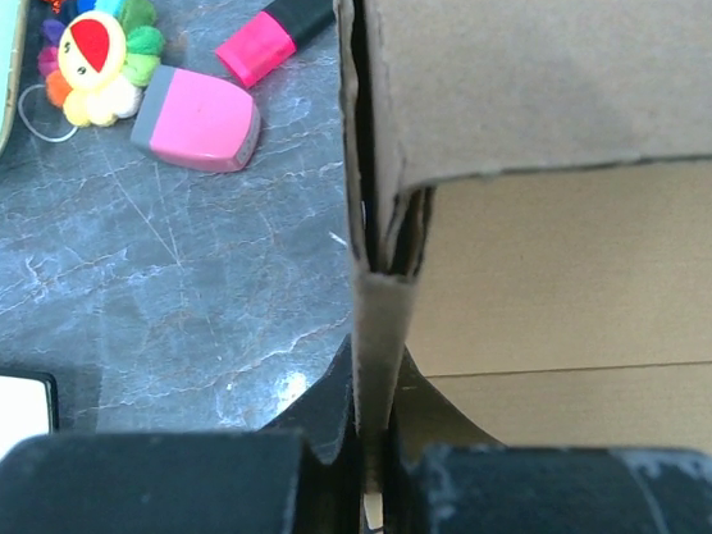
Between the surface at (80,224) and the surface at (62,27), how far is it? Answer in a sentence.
The real-world distance between the surface at (62,27) and the surface at (80,224) is approximately 100 mm.
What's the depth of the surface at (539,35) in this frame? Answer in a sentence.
The camera is separated from the surface at (539,35) by 54 mm.
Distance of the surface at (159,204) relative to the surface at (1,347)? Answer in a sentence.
The distance separating the surface at (1,347) and the surface at (159,204) is roughly 102 mm.
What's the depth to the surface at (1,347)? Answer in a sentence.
The depth of the surface at (1,347) is 248 mm.
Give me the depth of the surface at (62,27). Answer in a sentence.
The surface at (62,27) lies at roughly 261 mm from the camera.
